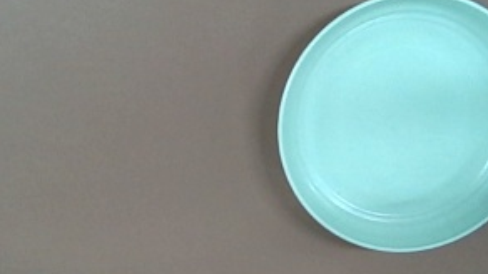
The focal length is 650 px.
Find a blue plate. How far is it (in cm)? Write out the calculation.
Position in the image: (411, 107)
Opposite edges: (354, 9), (466, 233)
Size in pixels = sqrt((466 - 354)**2 + (233 - 9)**2) = 250 px
Actual size ~ 19.6 cm
Distance = focal length * actual size / size in pixels = 650 * 19.6 / 250 = 51.0 cm
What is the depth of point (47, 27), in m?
0.48
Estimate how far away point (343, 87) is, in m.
0.49
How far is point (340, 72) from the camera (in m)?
0.49
